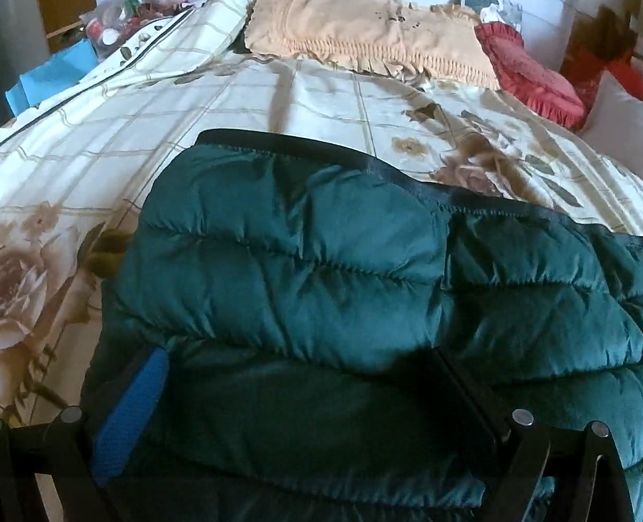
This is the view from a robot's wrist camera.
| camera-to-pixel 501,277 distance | 12 centimeters |
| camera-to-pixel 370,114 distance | 37 centimeters |
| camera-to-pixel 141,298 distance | 11 centimeters |
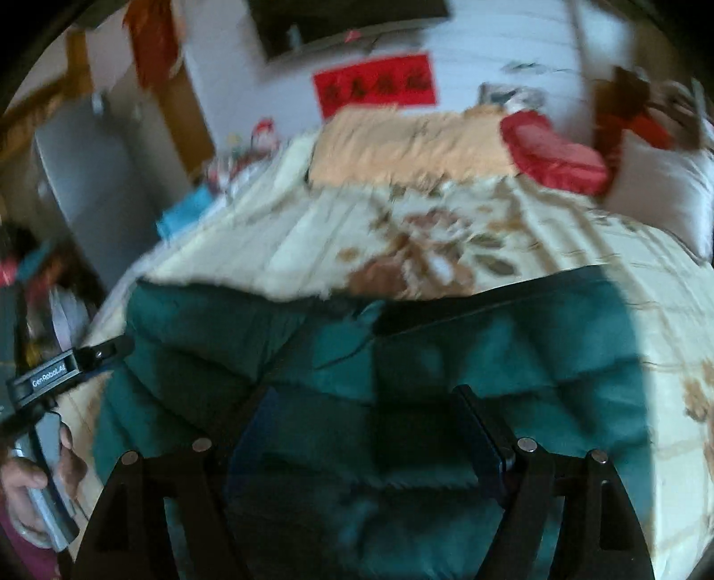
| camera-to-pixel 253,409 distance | 9 centimeters |
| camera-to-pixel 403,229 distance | 39 centimeters |
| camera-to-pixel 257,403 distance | 9 centimeters |
